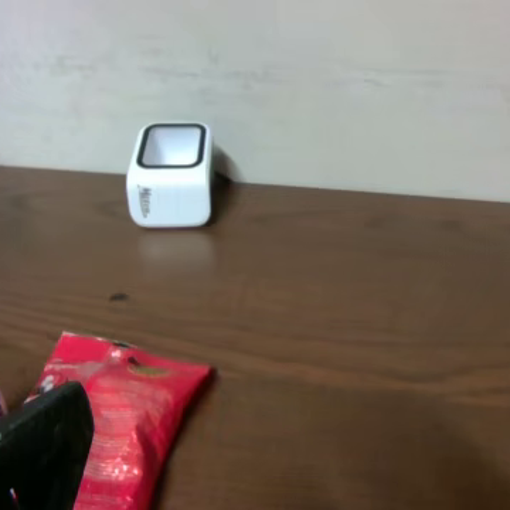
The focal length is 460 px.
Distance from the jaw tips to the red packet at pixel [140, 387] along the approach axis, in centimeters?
Roughly 13.9 centimeters.
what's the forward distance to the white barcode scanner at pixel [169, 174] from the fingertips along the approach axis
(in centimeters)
Roughly 39.6 centimeters.
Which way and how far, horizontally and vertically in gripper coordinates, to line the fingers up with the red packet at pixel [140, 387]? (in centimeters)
10.3 centimeters to the left and 11.2 centimeters down.
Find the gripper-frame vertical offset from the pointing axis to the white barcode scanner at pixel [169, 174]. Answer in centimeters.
5.3 centimeters down.
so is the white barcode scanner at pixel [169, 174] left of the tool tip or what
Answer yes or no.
Yes.
